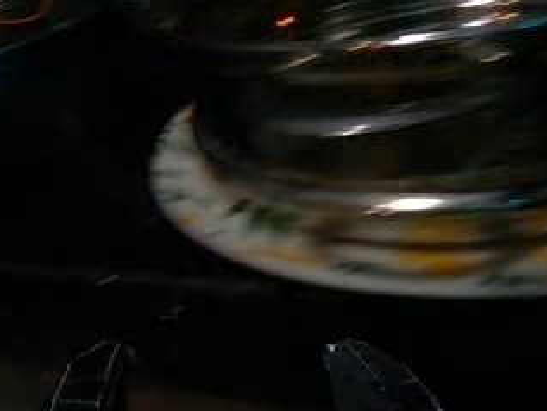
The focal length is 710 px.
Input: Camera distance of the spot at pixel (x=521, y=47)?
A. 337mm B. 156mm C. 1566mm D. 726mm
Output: B
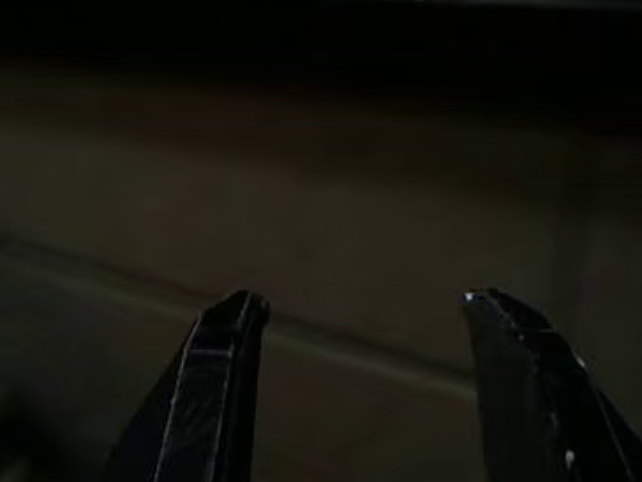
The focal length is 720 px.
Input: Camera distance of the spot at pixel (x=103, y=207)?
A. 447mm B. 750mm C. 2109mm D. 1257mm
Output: A
